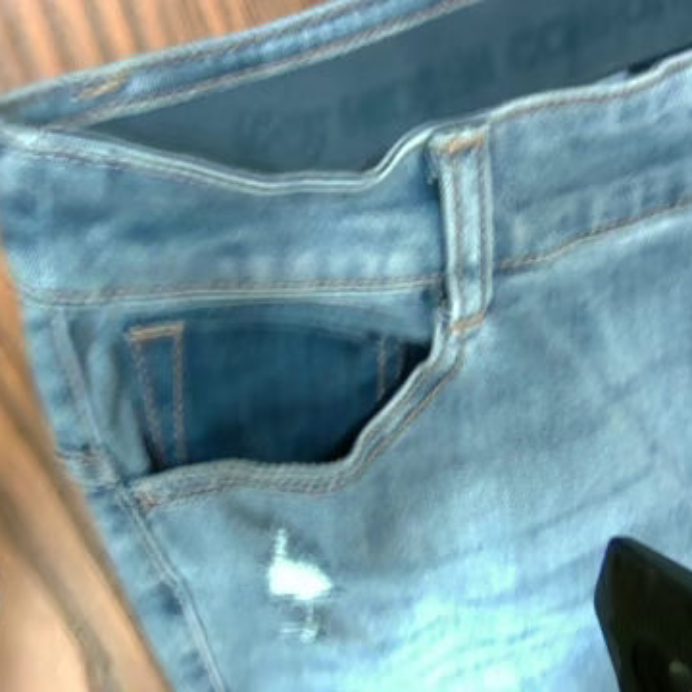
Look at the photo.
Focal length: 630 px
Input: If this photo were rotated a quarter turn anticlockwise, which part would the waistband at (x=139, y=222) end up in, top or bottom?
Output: bottom
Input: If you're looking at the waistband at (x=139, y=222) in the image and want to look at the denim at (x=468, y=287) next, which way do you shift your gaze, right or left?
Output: right
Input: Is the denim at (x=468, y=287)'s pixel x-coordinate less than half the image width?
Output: no
